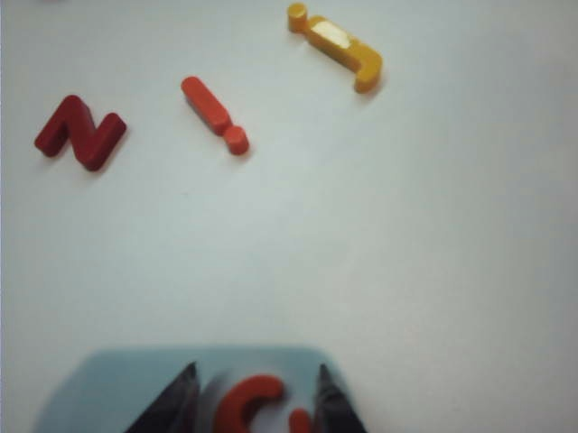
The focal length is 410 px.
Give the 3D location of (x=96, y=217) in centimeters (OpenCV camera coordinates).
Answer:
(-6.2, 0.0, 12.8)

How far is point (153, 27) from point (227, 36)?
0.093 feet

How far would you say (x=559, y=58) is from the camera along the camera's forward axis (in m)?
0.136

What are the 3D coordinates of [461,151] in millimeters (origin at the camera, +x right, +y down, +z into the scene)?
(51, -20, 127)

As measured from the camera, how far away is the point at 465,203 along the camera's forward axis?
12.1cm

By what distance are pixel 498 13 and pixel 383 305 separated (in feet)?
0.361

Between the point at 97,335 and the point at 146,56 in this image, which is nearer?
the point at 97,335

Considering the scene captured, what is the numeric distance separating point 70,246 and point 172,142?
45mm

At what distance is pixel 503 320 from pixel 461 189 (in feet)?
0.126

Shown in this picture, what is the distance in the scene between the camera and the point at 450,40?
141 millimetres

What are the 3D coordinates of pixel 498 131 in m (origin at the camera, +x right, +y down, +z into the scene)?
(0.063, -0.027, 0.128)

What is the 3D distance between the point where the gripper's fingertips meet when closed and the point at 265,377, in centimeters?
1.2

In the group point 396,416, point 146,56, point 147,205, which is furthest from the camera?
point 146,56

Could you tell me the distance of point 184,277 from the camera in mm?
120

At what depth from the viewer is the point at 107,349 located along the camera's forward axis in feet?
0.375

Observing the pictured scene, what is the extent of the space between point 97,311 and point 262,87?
88mm

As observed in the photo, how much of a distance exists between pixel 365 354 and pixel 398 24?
0.367ft

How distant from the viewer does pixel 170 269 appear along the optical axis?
0.121m

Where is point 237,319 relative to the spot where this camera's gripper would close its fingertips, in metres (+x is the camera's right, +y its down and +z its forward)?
(-0.007, -0.009, 0.019)

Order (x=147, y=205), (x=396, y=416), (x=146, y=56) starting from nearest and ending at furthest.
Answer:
(x=396, y=416), (x=147, y=205), (x=146, y=56)

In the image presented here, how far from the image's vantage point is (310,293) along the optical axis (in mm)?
115

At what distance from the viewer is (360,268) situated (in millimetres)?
117

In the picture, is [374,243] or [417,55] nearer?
[374,243]

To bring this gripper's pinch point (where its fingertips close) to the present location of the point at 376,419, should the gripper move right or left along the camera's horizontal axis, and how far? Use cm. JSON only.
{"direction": "right", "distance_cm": 2.9}

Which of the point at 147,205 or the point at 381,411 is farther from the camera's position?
the point at 147,205

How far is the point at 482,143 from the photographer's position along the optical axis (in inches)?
5.00
